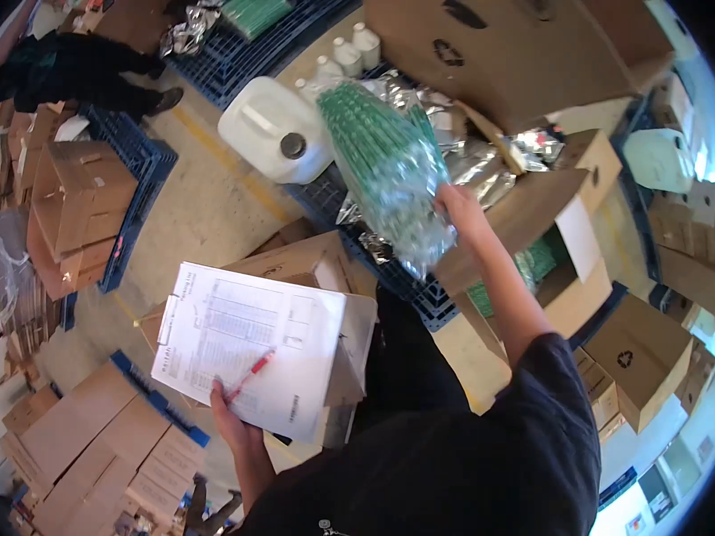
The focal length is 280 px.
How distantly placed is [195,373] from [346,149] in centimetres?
40.5

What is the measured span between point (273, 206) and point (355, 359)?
0.843 meters

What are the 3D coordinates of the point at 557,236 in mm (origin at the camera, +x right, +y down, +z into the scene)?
(628, -99, 689)

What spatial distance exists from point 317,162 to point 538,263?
0.736m

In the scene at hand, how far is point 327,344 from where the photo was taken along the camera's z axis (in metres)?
0.363

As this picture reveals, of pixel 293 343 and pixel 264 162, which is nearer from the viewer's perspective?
pixel 293 343

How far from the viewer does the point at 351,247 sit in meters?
1.074

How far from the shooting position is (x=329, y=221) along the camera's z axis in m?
1.053

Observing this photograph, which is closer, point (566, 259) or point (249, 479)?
point (249, 479)

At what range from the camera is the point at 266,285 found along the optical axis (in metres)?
0.397

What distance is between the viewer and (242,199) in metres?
1.186

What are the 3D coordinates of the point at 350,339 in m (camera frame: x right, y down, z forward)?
(-0.015, 0.152, 0.573)

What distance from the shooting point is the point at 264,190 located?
116.0 cm

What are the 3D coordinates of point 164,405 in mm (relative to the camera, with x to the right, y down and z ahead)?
(-1487, 1080, 1558)

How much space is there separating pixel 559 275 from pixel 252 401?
2.854ft

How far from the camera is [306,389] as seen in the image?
1.129 ft

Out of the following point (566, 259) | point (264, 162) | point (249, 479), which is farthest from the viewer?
point (566, 259)

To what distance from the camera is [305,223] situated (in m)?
1.155

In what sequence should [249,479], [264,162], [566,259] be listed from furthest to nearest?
[566,259] > [264,162] > [249,479]

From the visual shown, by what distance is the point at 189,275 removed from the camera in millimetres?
411

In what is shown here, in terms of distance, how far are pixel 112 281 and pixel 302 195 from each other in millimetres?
1406

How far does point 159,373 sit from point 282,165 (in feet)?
1.733
